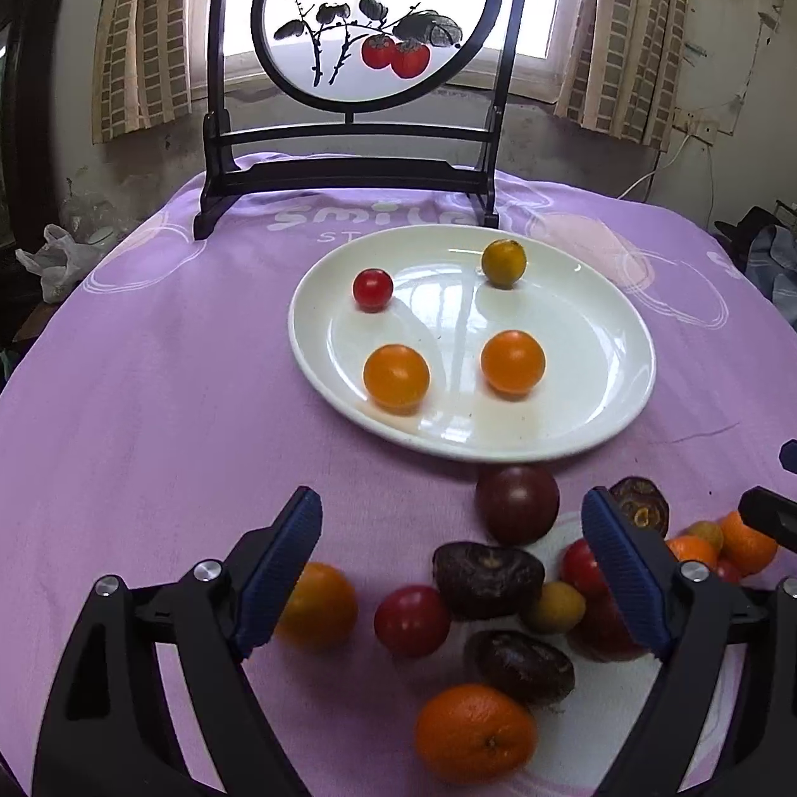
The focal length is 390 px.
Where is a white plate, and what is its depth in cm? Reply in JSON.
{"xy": [582, 328], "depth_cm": 29.9}
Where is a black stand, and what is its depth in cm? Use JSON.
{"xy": [355, 184], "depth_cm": 41.6}
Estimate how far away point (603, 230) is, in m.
0.447
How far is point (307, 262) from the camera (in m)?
0.321
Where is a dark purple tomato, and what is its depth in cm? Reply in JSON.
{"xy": [517, 503], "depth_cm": 16.6}
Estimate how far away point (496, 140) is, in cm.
38.9
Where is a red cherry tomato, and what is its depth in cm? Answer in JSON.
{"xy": [372, 288], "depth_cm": 27.0}
